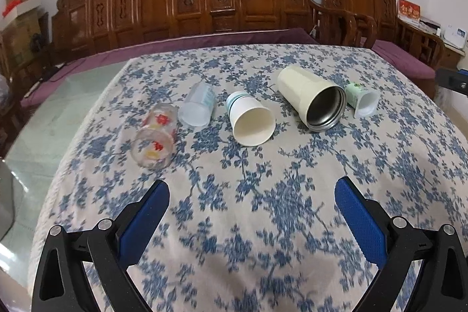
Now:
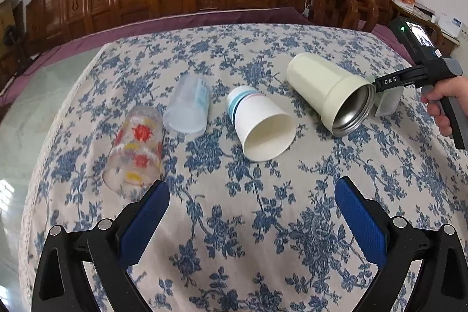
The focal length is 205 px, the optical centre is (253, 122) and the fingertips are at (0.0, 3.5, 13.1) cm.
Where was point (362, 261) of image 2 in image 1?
[325, 228]
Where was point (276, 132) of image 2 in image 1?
[260, 124]
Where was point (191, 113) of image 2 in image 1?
[199, 110]
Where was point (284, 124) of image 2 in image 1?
[267, 119]
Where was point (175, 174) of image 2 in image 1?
[183, 153]
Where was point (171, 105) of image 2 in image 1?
[184, 105]
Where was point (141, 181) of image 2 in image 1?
[157, 157]
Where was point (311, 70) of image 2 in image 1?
[292, 78]
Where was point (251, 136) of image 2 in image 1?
[238, 125]
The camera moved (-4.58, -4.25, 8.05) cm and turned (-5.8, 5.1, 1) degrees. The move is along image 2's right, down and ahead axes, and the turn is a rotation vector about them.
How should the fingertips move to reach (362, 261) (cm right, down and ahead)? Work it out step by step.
Same point in image 1: (325, 228)
Lens distortion: too large to triangulate
Estimated depth ~ 16.1 cm
Right of the camera ~ 11.9 cm
Down from the camera ~ 15.2 cm
Offset = (right, down, depth) - fingertips = (11.9, 15.2, 16.1) - (0.0, 3.5, 13.1) = (11.9, 11.7, 3.0) cm
If I closed now, would that point be between the fingertips? no
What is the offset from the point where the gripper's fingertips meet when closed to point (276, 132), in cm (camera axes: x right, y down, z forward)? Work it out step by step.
Same point in image 1: (260, 124)
Lens distortion: small
With the camera's turn undone = (260, 124) rotated by (5.8, -5.1, -1) degrees = (242, 103)
Parallax in x = 242 - 276 = -34 px
Pixels from centre = 242 - 253 = -11 px
Depth = (focal length * move right - pixels from centre * move ahead) / parallax = (205 * (-4.58) - (-11) * 8.05) / (-34) = (-938.9 - (-88.55)) / (-34) = -850.35 / (-34) = 25.0 cm
Right of the camera = (x - centre x) * depth / focal length = (276 - 253) * 25.0 / 205 = 2.8 cm
Down from the camera = (y - centre y) * depth / focal length = (132 - 122) * 25.0 / 205 = 1.2 cm
Offset = (right, down, depth) - fingertips = (2.8, 1.2, 25.0) - (0.0, 3.5, 13.1) = (2.8, -2.3, 11.9) cm
If I closed now, would that point be between the fingertips? no
